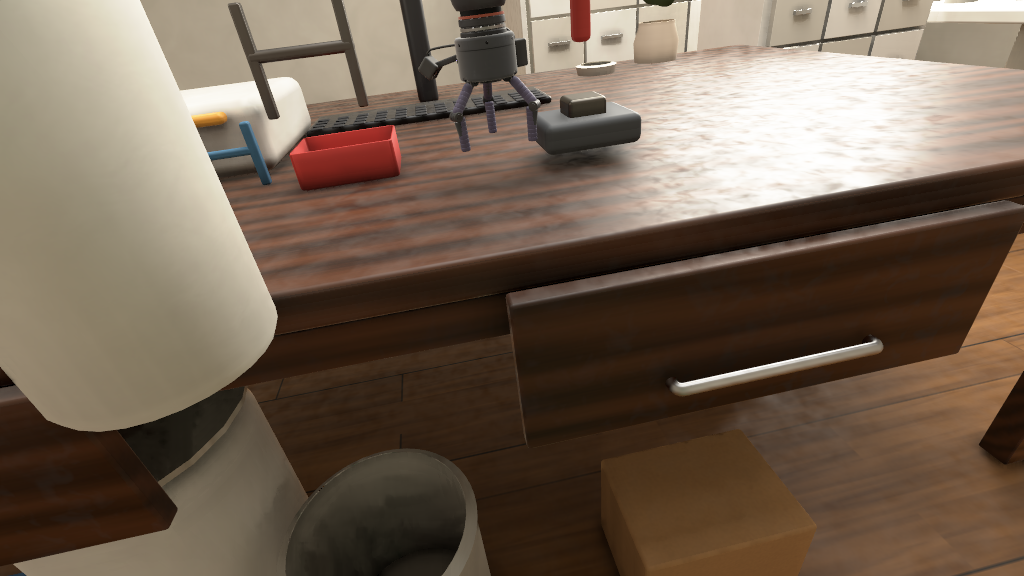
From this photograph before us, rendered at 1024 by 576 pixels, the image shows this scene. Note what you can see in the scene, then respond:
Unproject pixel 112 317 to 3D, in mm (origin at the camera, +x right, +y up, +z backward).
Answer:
(-245, -18, -286)

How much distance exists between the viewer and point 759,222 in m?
0.53

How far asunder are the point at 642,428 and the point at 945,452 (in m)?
0.69

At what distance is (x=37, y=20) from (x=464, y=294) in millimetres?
359

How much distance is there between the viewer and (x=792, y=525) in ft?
2.54

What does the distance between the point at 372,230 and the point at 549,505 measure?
0.81 metres

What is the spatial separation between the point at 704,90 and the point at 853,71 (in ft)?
1.19

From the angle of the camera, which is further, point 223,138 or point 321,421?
point 321,421

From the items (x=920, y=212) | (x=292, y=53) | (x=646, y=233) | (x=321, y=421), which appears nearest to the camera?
(x=646, y=233)

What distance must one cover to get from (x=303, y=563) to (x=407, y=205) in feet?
2.04

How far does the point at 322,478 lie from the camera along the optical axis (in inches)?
48.05

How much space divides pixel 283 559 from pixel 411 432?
0.62 metres

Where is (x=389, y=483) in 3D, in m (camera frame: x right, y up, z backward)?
(-0.237, -0.378, -0.903)

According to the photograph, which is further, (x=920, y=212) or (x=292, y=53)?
(x=292, y=53)

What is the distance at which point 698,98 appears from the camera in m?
1.04

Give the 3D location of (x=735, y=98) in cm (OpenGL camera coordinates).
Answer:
(47.9, 40.6, -100.1)

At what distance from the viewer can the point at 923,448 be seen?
1113mm

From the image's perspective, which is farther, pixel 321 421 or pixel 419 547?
pixel 321 421

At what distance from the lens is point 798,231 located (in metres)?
0.55

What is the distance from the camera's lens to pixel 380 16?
317.7 cm

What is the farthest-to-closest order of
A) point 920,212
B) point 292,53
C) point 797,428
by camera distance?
point 797,428 → point 292,53 → point 920,212

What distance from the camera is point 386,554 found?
98.8 cm

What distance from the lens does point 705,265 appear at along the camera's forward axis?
506 mm
